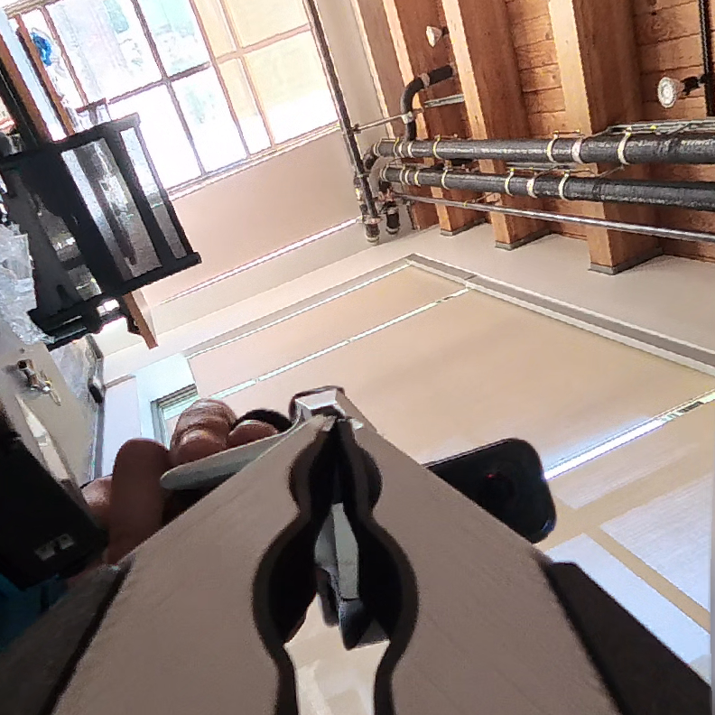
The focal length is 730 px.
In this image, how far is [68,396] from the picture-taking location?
732 millimetres

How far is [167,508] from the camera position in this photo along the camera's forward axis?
0.24 m

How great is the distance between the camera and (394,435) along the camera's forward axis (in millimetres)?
3521

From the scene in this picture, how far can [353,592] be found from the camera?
193 mm
